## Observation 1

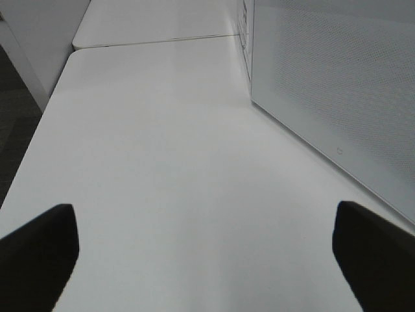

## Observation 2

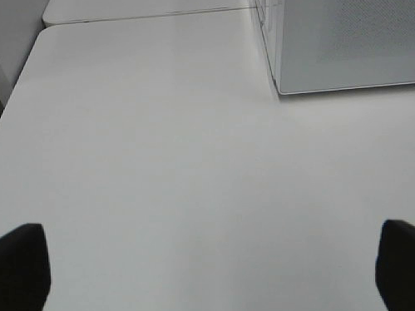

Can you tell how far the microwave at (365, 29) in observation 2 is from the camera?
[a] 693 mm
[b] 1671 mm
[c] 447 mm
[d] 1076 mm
[c] 447 mm

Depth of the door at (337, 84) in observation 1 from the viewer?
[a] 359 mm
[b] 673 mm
[a] 359 mm

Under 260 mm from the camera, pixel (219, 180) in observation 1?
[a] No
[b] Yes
[a] No

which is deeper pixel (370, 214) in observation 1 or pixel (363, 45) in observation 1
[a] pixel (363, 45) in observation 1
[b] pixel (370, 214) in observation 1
[a] pixel (363, 45) in observation 1

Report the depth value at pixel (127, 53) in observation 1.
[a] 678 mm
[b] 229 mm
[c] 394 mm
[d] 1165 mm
[a] 678 mm

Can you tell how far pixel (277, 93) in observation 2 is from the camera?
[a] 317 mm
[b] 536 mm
[b] 536 mm

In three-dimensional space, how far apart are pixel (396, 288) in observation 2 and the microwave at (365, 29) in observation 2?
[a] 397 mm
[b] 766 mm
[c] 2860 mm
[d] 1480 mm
[a] 397 mm

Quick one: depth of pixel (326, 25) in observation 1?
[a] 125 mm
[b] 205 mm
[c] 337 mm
[c] 337 mm

